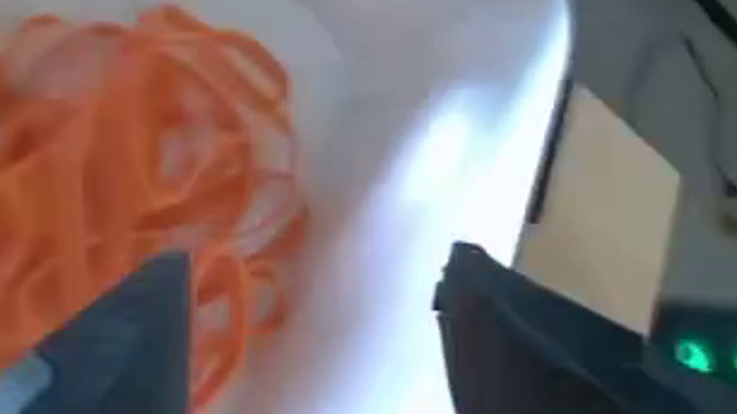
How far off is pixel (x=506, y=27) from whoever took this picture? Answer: 0.216m
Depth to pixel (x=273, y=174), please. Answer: 0.227m
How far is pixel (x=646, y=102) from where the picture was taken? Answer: 2.024m
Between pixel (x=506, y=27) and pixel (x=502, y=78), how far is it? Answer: 0.014m
